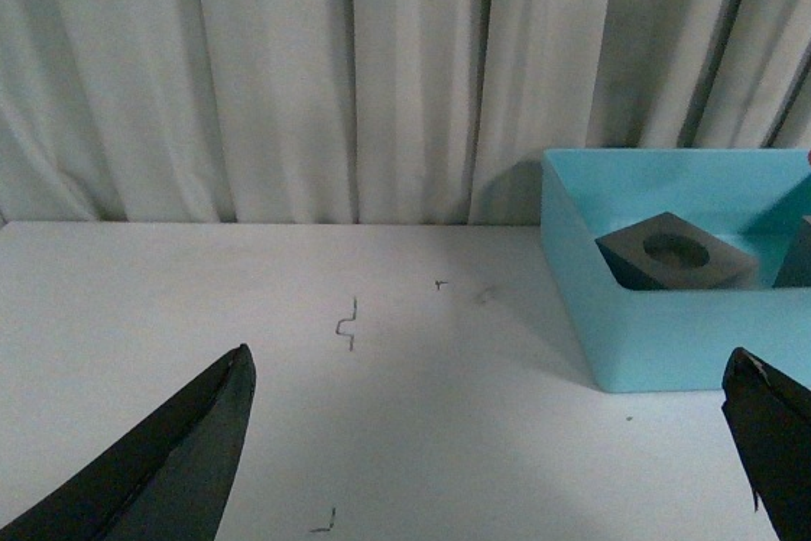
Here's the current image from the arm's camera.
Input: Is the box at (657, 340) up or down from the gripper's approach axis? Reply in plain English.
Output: In the end effector's frame, the vertical direction toward the box at (657, 340) is down.
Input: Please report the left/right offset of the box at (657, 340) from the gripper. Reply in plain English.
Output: The lateral offset of the box at (657, 340) from the gripper fingertips is 6.0 inches to the right.
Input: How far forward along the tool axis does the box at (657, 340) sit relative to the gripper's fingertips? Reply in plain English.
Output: The axial distance from the jaws to the box at (657, 340) is 9.1 inches.
